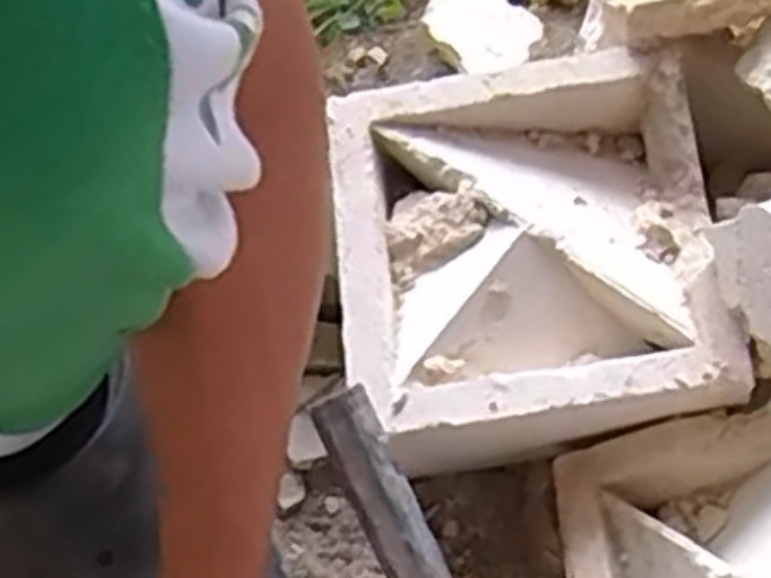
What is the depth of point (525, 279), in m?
0.544
